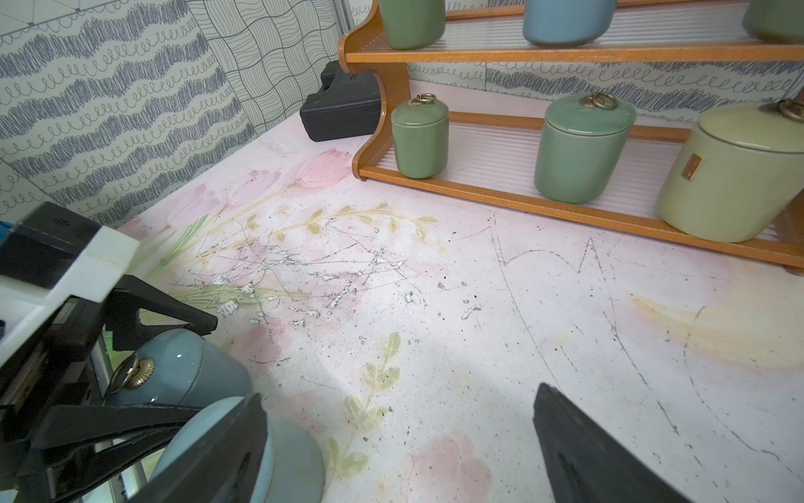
> At what distance from the camera does the green jar located at (x=414, y=19) appear?
Roughly 31.0 cm.
> What lateral offset do the fingertips have to make up to be aligned with the green jar located at (x=414, y=19)?
Right by 1.5 cm.
> sideways + vertical offset from gripper axis to the green canister located at (x=587, y=121)
Right by 18.0 cm, up by 6.7 cm.
> Distance the end effector must still advance to come level with the green canister located at (x=587, y=121)?
Roughly 23.1 cm.
> hmm, the light blue glossy ceramic canister located at (x=177, y=371)... left of my hand or right?
Left.
> How much should the hand move up or down, in its own frame, to line up with the green jar located at (x=414, y=19)?
Up by 15.7 cm.
